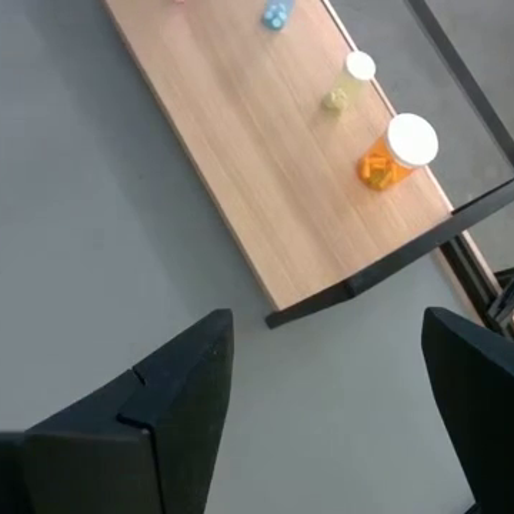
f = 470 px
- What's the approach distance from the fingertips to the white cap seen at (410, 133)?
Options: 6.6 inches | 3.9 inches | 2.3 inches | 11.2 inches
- 11.2 inches
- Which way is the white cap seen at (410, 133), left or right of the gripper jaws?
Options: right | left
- right
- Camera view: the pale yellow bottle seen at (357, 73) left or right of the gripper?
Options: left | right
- right
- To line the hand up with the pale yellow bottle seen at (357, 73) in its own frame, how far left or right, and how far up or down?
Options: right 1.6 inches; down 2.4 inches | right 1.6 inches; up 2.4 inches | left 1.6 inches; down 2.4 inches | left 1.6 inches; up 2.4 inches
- right 1.6 inches; up 2.4 inches
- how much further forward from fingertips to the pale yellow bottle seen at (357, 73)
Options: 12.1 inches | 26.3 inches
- 12.1 inches
